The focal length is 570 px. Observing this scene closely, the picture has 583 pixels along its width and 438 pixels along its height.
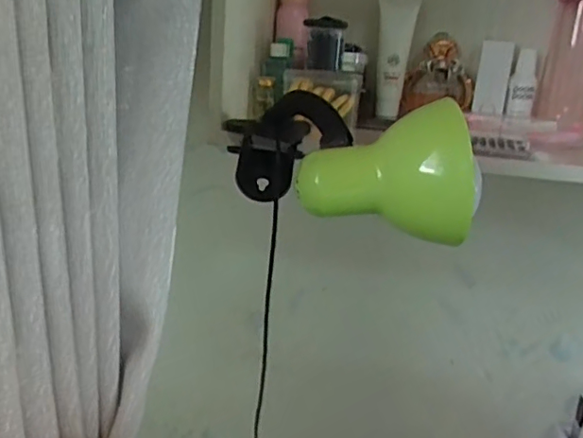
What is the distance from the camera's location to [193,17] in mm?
411

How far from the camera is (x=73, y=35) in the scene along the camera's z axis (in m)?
0.31

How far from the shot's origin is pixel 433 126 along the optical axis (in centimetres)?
42.2

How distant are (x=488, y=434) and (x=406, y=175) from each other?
684 millimetres

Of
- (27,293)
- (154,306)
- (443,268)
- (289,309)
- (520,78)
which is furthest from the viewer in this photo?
(289,309)

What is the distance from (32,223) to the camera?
12.26 inches

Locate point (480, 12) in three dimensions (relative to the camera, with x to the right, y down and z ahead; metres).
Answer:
(0.247, -0.270, 0.755)

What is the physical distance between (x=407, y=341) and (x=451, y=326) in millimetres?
73

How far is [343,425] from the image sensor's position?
3.383ft

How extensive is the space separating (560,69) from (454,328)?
1.382ft

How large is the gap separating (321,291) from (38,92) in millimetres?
713

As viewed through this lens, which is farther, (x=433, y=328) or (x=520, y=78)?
(x=433, y=328)

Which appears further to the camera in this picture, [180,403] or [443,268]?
[180,403]

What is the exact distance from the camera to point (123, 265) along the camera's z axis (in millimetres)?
384

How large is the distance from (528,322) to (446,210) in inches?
21.80

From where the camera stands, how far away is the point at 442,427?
3.152 ft

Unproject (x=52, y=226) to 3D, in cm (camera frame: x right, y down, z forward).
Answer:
(-13.7, 0.4, 32.5)

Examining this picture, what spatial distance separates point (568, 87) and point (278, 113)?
419mm

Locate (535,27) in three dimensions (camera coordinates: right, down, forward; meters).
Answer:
(0.310, -0.243, 0.736)

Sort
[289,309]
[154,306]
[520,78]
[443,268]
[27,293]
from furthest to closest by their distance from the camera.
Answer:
[289,309], [443,268], [520,78], [154,306], [27,293]

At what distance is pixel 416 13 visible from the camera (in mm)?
753

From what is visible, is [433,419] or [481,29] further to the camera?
[433,419]

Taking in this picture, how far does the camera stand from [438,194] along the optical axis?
1.383ft
